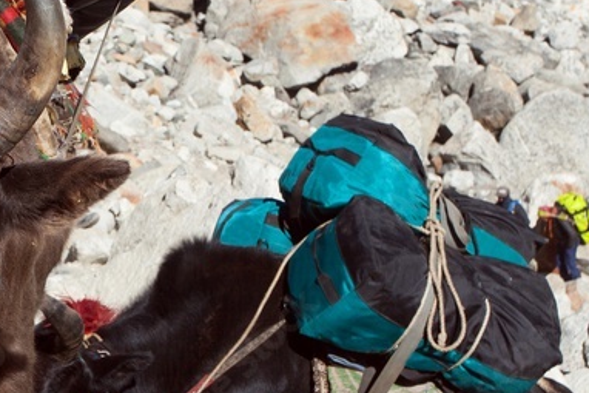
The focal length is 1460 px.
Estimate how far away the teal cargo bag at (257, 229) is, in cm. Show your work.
Edges: (213, 229), (293, 243)
True span ≈ 30.1 cm
Span in pixels = √((293 - 213)² + (243 - 229)²) = 81 px
Distance = focal length × true span / span in pixels = 1460 × 30.1 / 81 = 542.5 cm
